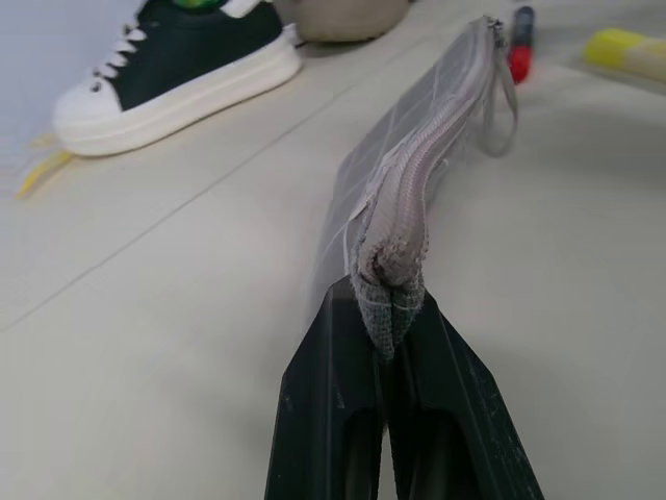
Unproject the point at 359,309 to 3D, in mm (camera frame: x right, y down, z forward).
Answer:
(5, 10, 71)

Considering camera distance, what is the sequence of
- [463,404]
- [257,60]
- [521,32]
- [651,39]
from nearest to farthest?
[463,404]
[651,39]
[521,32]
[257,60]

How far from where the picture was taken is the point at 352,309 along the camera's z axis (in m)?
0.07

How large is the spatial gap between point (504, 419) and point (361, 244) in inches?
1.33

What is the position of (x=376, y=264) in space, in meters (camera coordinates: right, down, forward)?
(0.007, 0.002, 0.064)

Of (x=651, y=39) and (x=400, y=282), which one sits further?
(x=651, y=39)

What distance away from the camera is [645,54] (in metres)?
0.26

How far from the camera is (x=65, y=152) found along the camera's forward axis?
1.409 feet

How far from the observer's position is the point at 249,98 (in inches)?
16.60

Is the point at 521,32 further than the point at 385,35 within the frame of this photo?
No

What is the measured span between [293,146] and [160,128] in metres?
0.16

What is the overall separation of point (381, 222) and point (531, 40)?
0.33m

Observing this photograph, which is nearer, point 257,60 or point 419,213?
point 419,213

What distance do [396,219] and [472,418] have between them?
32 millimetres

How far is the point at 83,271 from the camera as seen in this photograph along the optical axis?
271 mm

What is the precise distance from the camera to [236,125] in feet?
1.26

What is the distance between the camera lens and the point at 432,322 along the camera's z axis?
6.8cm

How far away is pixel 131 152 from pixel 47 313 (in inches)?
8.36

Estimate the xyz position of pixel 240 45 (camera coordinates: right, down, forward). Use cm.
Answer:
(-8.7, -19.8, 39.1)

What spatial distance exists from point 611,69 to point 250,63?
0.999 ft

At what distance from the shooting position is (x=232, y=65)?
0.40 meters

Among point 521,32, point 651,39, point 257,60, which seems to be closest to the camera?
point 651,39

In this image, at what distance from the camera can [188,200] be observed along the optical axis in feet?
1.00
